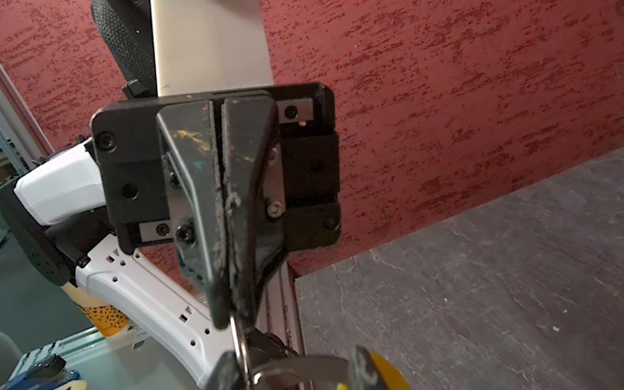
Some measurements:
Operator: Given the surface at x=414, y=180 and the surface at x=586, y=380, return the one closer to the camera.
Robot: surface at x=586, y=380
Operator: Guess how far the surface at x=317, y=113 is from the lens. (Unit: cm) Digits only.
Robot: 18.2
Operator: how far away is the surface at x=185, y=263 from the camera in this shot
(Unit: cm) Digits only.
Robot: 15.3
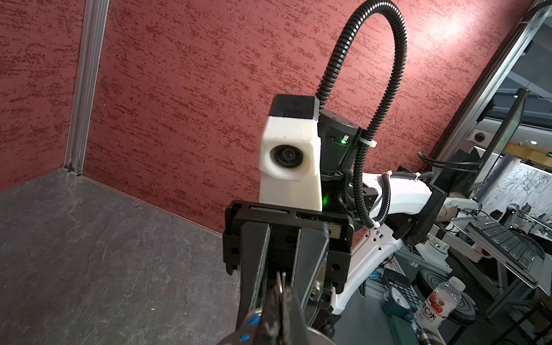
Operator: Guess how far the surface at x=78, y=105 is from the lens. (Unit: cm) Digits only.
Robot: 68.9
Operator: how far away is the surface at x=232, y=260 from the camera in this shot
(Unit: cm) Digits only.
Robot: 19.9
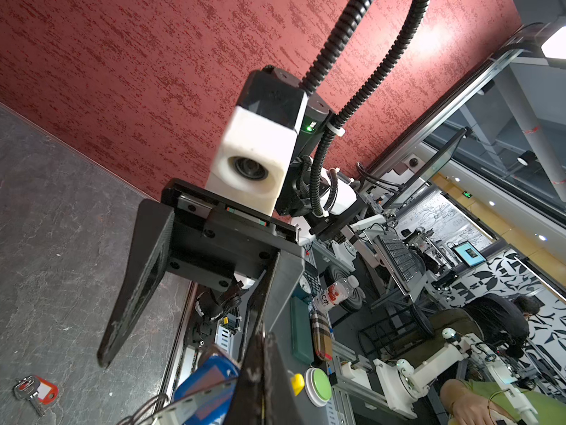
Operator: Guess how far the surface at x=156, y=126 is from the lens. (Unit: cm) Digits only.
Robot: 65.2
Operator: how far away is the surface at x=373, y=39 from the camera in this shot
(Unit: cm) Digits only.
Robot: 60.0
